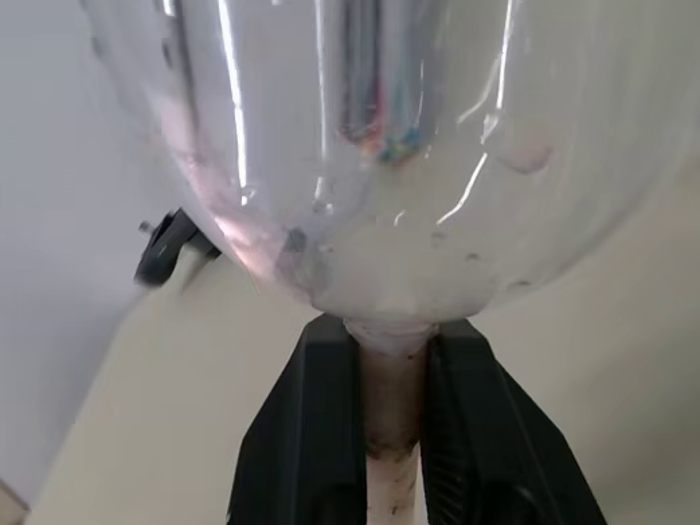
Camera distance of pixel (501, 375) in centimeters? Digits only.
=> 7.0
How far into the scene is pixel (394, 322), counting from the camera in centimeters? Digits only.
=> 7.2
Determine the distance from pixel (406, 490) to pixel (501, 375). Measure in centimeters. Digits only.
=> 3.2
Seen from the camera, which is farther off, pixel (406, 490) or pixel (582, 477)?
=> pixel (406, 490)
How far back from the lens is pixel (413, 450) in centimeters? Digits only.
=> 8.2
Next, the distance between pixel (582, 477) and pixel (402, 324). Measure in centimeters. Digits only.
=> 2.9
